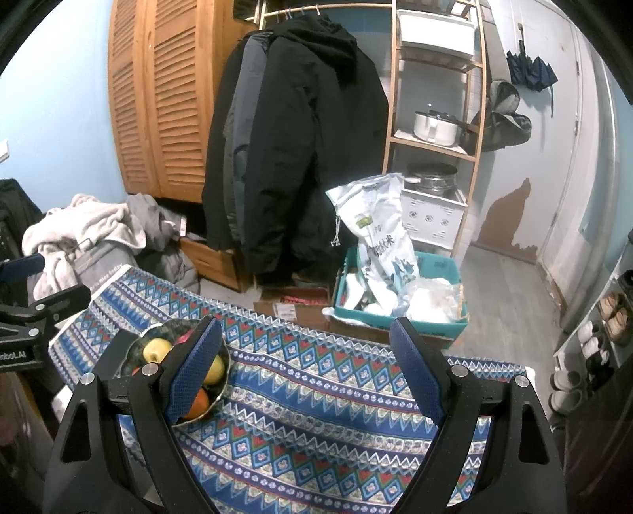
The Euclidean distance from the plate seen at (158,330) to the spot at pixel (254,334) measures 215 millimeters.
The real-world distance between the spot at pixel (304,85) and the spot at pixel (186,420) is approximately 730 millimeters.
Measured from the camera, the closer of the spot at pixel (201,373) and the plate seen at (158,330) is the spot at pixel (201,373).
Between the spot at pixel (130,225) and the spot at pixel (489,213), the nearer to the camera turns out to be the spot at pixel (130,225).
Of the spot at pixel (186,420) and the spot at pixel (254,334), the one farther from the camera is the spot at pixel (254,334).
